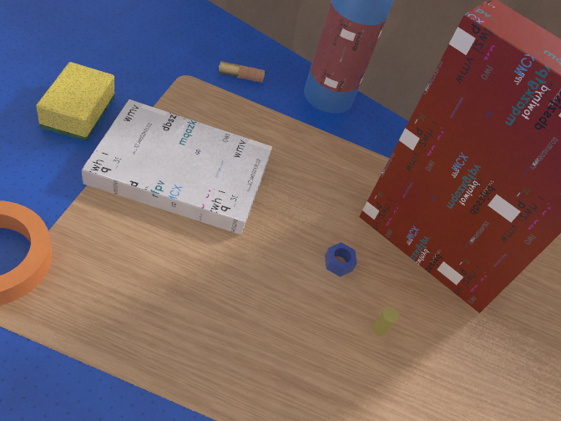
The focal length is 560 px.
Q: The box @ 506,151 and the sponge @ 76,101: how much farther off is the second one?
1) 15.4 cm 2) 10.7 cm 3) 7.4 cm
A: 1) 15.4 cm
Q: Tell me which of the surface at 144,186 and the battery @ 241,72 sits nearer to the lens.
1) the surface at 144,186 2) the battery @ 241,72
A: 1) the surface at 144,186
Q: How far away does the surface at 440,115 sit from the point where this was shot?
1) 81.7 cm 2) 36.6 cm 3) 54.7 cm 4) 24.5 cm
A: 3) 54.7 cm
